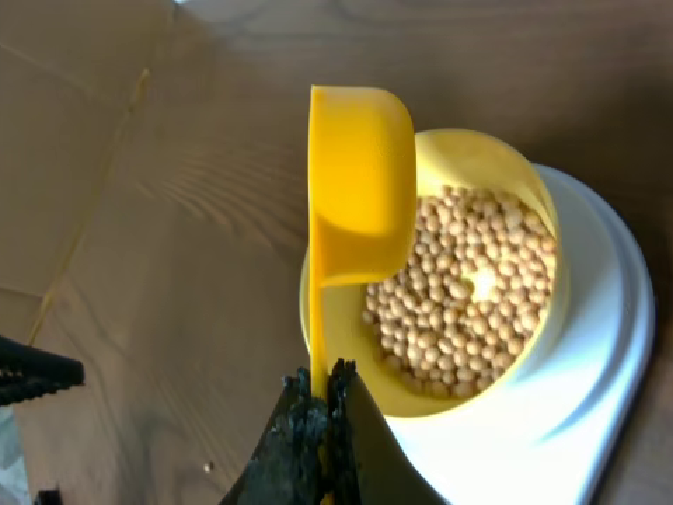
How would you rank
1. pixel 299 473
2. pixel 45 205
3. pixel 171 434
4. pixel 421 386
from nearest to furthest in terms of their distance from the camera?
pixel 299 473, pixel 421 386, pixel 171 434, pixel 45 205

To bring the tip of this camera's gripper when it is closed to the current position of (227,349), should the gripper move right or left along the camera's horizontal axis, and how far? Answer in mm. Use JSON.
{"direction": "left", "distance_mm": 89}

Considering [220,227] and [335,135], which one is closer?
[335,135]

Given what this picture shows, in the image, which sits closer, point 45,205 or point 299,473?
point 299,473

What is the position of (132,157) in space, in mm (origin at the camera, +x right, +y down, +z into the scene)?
(-341, -158, 741)

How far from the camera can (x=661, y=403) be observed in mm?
185

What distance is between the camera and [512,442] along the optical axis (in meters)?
0.187

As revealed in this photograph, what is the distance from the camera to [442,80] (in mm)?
317

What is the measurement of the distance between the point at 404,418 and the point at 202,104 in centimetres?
53.4

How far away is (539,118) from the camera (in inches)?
10.19

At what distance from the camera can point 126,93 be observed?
0.812m

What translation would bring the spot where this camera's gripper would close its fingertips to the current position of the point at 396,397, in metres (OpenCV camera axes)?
(0.032, 0.030, 0.108)

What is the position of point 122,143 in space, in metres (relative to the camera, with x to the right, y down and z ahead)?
(-0.390, -0.198, 0.806)

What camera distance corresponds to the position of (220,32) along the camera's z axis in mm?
634

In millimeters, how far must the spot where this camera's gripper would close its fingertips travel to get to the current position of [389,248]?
45

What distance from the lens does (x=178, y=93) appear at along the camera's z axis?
0.679 meters

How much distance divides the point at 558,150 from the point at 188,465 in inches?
14.34

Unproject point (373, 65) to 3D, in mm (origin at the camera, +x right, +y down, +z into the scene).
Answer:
(30, -154, 374)

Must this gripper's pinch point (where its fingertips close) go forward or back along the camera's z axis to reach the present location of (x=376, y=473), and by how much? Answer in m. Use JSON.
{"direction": "back", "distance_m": 0.034}

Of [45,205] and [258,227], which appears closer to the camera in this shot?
[258,227]

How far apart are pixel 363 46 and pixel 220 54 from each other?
0.299 m

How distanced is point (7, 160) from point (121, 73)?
244mm

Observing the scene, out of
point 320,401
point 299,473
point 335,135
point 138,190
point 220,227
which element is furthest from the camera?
point 138,190

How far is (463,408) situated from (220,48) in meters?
0.598

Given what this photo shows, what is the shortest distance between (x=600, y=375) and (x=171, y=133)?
61.9cm

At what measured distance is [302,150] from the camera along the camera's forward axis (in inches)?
15.99

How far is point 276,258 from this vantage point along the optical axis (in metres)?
0.385
